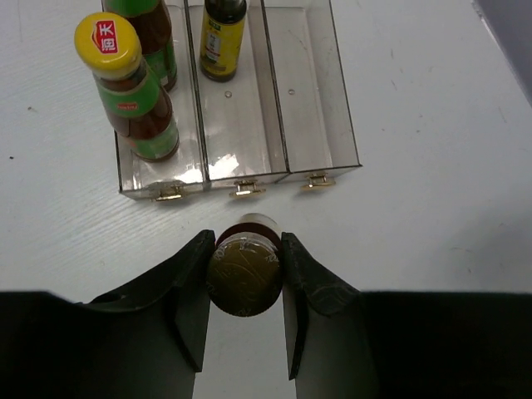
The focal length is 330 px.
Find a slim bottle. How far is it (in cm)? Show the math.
Location: (137, 105)
Edges: (102, 100), (154, 74)
Size in the image = √((154 - 102)² + (100 - 74)²) = 58 px
Actual size ≈ 3.9 cm
Depth = focal length × actual size / size in the image = 330 × 3.9 / 58 = 22.2 cm
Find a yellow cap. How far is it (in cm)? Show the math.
Location: (105, 39)
Edges: (81, 58), (135, 31)
Size in the image = √((135 - 81)² + (58 - 31)²) = 60 px
Actual size ≈ 3.2 cm
Depth = focal length × actual size / size in the image = 330 × 3.2 / 60 = 17.6 cm
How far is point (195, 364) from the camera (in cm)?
10.8
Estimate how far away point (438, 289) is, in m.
0.41
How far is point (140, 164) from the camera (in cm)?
35.5
